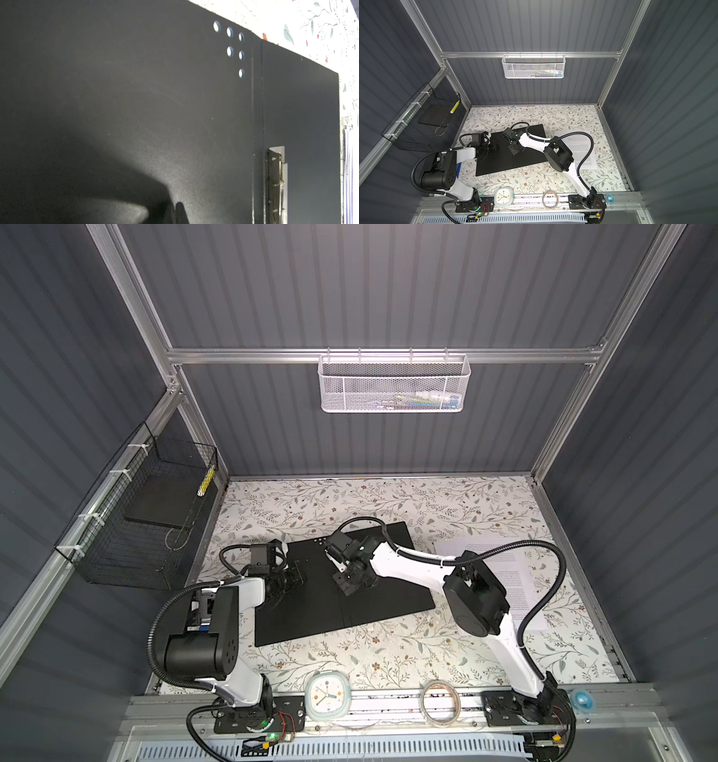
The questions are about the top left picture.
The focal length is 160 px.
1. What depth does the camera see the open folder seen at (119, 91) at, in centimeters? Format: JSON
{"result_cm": 8.4}
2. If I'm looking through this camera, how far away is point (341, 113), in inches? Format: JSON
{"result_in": 12.8}
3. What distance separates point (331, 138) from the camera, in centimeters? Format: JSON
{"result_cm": 25.8}
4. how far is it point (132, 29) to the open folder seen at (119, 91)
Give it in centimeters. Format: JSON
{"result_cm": 3.5}
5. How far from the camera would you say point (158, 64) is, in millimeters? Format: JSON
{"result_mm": 98}
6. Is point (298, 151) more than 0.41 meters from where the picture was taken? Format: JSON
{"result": false}
